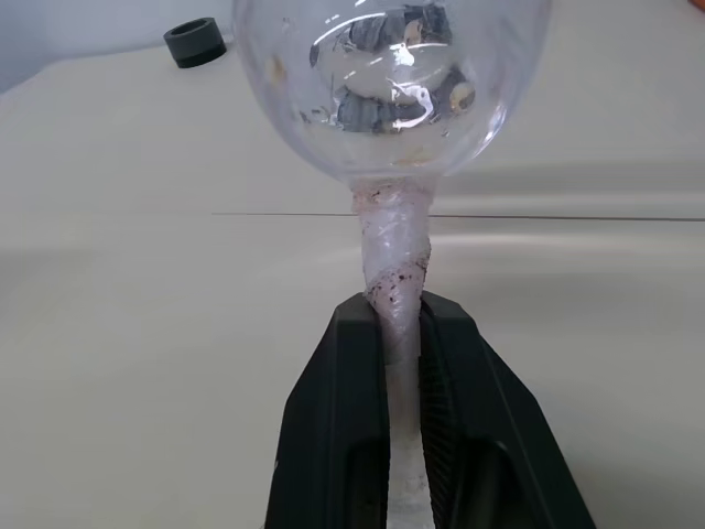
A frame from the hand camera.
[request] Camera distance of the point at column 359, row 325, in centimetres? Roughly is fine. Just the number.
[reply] 8
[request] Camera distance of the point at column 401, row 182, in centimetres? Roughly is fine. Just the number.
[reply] 8
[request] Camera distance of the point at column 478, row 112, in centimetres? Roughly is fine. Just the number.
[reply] 10
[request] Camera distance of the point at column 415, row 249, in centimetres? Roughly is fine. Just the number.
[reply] 8
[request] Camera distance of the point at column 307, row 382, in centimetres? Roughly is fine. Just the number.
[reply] 7
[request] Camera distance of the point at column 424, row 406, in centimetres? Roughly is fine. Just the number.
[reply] 7
